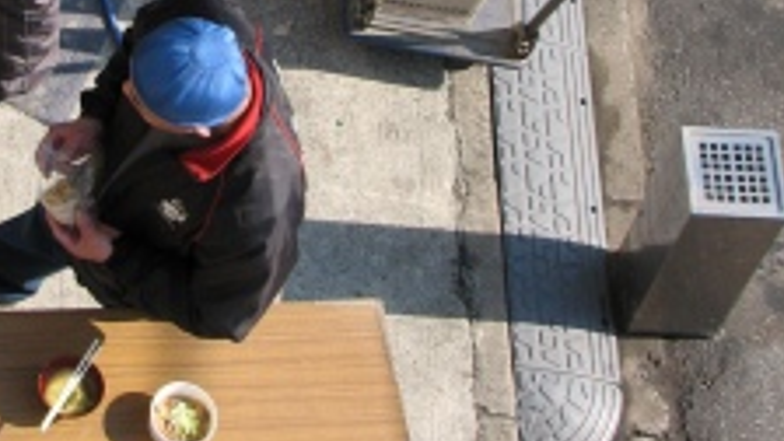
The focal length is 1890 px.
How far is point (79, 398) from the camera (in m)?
4.508
